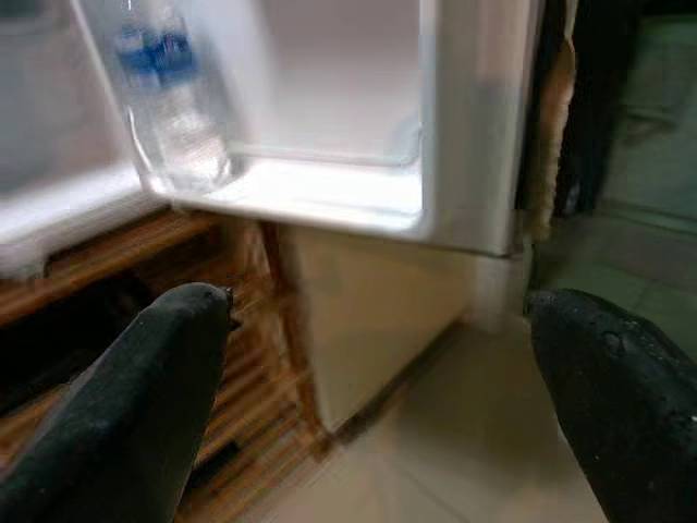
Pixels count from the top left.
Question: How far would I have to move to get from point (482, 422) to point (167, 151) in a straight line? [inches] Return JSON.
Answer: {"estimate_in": 32.3}

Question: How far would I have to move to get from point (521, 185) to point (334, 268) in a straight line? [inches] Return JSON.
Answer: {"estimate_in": 16.2}

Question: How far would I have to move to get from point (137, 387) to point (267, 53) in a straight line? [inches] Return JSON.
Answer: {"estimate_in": 13.8}

